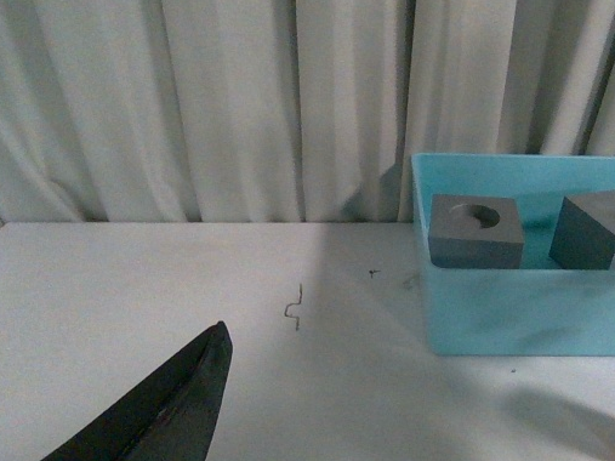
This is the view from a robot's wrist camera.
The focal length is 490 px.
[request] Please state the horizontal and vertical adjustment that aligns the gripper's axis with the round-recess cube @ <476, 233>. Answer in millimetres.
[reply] 86 millimetres to the right; 159 millimetres down.
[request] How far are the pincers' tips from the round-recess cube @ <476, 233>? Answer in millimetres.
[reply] About 356 millimetres.
